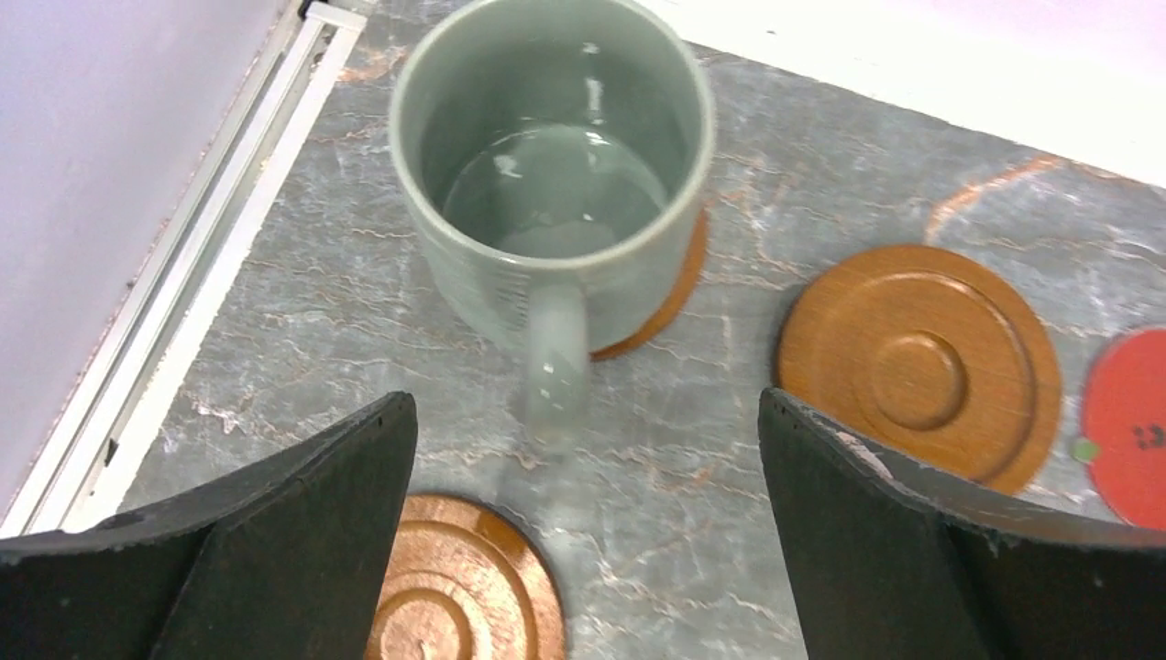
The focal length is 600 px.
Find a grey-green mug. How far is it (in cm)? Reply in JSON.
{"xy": [552, 123], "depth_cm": 23.4}
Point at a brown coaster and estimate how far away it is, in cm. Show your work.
Position in the image: (916, 354)
Edge pixels: (805, 293), (1058, 414)
Apparent size = sqrt((1058 - 805)**2 + (414 - 293)**2) = 280 px
Actual size ~ 10.7 cm
Distance = focal length * actual size / apparent size = 600 * 10.7 / 280 = 22.9 cm
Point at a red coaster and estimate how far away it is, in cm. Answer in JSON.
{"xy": [1124, 411], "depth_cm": 23.7}
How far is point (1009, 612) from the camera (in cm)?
6.0
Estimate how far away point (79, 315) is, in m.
0.265
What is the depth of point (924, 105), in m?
0.269
